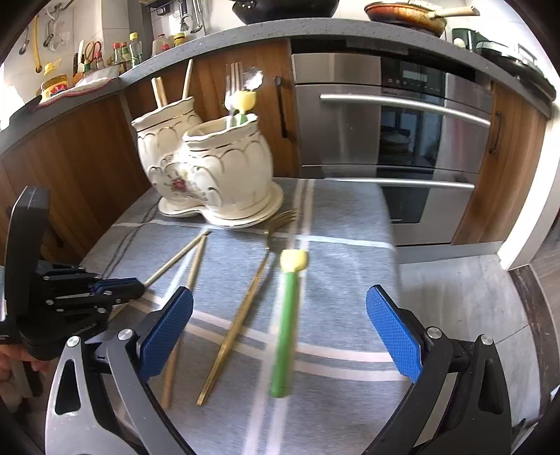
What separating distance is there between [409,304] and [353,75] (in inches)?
28.56

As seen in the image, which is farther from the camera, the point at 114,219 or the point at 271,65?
the point at 114,219

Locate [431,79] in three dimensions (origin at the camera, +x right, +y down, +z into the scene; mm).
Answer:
(372, -364, 321)

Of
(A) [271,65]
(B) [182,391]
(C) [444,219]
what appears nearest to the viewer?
(B) [182,391]

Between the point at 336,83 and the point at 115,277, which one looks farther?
the point at 336,83

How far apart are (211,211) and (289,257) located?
10.3 centimetres

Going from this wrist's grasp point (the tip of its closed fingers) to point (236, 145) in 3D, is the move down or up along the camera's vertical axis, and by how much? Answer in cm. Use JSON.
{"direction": "up", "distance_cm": 11.3}

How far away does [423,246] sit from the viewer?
678mm

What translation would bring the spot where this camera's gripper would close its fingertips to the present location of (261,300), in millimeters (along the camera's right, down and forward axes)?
(-15, 24, 48)

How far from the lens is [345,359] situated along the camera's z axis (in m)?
0.13

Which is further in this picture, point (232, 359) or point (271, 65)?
point (271, 65)

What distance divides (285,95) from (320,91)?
0.08 metres

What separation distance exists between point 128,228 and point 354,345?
34.4cm

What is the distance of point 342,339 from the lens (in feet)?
0.46

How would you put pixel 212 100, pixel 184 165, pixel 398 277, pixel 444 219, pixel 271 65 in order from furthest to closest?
pixel 444 219
pixel 212 100
pixel 271 65
pixel 184 165
pixel 398 277

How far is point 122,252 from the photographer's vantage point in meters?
0.24

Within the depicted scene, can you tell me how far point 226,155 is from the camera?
0.596ft

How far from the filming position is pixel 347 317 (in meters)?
0.15

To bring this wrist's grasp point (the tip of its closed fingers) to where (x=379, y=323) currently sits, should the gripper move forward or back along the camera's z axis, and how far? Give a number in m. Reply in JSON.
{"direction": "back", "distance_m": 0.038}

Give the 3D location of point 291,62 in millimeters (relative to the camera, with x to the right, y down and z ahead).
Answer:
(30, -365, 366)

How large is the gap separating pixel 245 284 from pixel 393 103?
0.46m

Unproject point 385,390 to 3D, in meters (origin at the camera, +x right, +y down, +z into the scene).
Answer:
(0.074, 0.110, 0.102)

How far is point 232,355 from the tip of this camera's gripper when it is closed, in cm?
6.9

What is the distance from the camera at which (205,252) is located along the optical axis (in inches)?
9.08

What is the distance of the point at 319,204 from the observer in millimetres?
265

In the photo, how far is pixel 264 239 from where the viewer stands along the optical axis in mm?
235

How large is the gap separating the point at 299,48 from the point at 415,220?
609 millimetres
